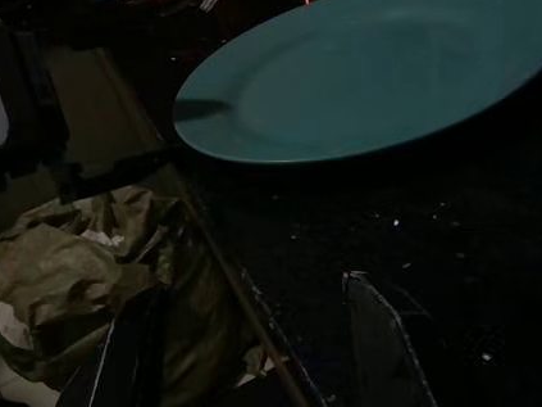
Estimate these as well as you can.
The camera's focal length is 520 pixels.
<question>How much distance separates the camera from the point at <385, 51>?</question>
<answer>35.0 cm</answer>
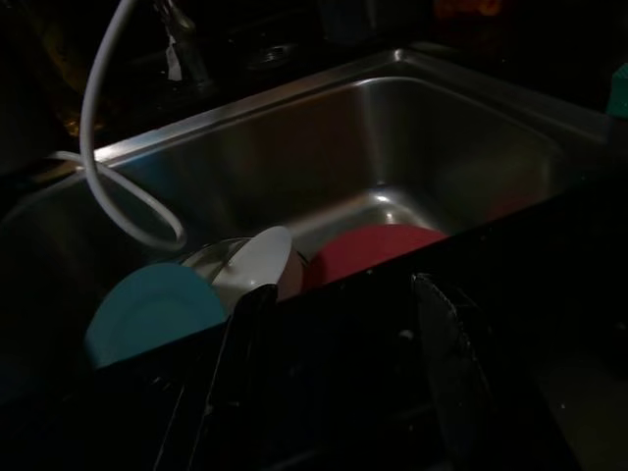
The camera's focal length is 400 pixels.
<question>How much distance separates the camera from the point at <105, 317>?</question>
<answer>33.5 cm</answer>
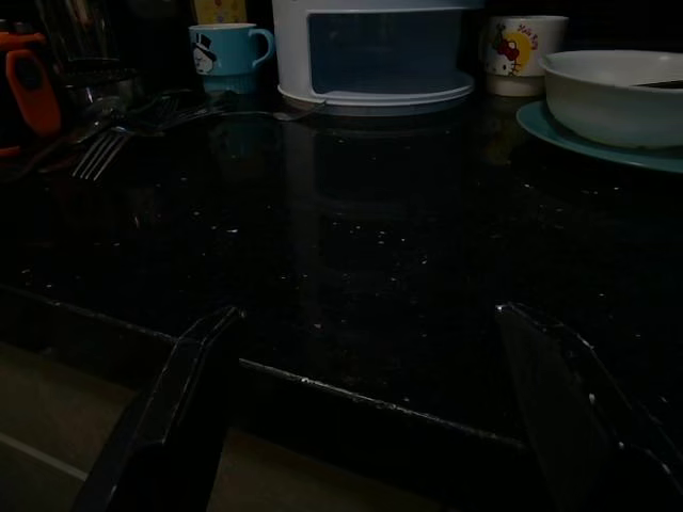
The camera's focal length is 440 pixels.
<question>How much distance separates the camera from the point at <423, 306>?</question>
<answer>18.5 cm</answer>
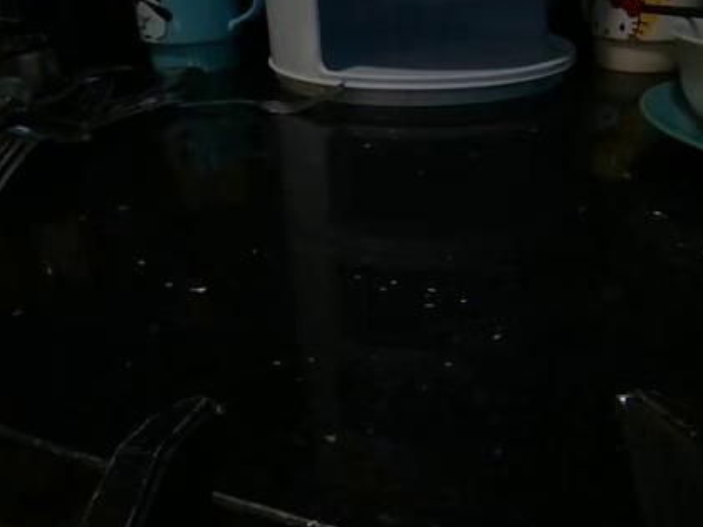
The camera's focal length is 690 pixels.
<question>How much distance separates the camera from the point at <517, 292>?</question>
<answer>24.0 cm</answer>
